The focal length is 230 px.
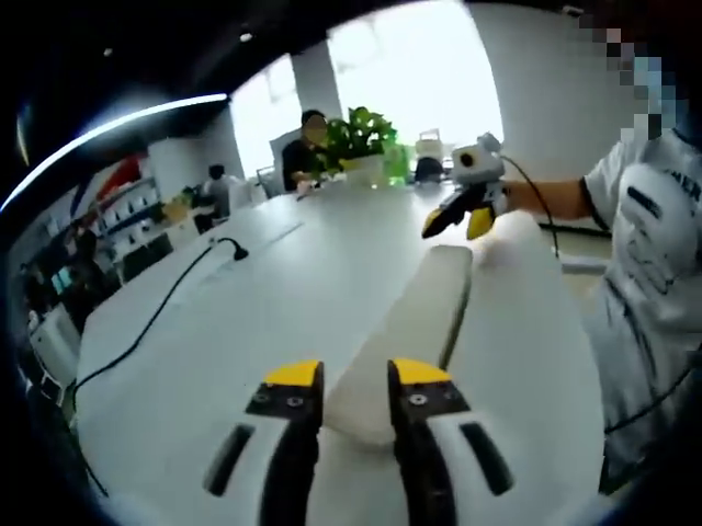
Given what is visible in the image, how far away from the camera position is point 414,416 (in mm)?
67

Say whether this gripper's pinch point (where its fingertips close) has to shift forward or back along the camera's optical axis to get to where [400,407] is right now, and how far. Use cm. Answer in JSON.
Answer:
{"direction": "back", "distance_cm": 4.7}

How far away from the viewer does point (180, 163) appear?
3439 mm

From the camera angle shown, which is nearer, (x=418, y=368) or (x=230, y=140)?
(x=418, y=368)

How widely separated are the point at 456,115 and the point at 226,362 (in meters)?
2.576

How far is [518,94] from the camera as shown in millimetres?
1359

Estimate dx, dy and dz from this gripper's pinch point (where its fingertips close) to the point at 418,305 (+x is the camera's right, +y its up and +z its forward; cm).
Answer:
(5.6, 1.1, 7.3)

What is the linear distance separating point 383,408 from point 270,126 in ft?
12.691

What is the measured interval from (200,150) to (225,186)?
9.704ft

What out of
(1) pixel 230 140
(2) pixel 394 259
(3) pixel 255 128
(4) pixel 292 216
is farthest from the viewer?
(1) pixel 230 140

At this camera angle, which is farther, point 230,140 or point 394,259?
point 230,140

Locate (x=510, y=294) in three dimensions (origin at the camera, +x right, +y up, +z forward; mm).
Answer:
(172, -38, 217)

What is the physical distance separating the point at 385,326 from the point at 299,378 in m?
0.104

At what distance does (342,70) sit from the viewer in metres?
2.083

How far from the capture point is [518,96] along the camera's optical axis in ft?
4.502

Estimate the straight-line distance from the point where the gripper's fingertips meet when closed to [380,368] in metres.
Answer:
0.034

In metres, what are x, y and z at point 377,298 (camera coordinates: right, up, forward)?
(0.023, -0.044, 0.263)

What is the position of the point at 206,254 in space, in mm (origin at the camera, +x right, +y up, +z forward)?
(-442, 18, 565)

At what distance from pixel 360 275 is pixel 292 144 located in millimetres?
1681

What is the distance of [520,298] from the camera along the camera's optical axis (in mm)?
206

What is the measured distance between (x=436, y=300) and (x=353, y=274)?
148 mm

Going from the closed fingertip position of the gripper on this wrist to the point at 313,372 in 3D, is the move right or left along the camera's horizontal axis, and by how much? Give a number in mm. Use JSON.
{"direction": "left", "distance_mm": 19}

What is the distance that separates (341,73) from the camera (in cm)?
211.5

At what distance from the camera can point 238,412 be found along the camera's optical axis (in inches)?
5.76

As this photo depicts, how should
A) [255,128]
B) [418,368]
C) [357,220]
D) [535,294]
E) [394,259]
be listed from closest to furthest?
[418,368], [535,294], [394,259], [357,220], [255,128]

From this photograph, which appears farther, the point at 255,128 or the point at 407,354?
the point at 255,128

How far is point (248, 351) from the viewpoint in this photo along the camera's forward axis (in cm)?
21.5
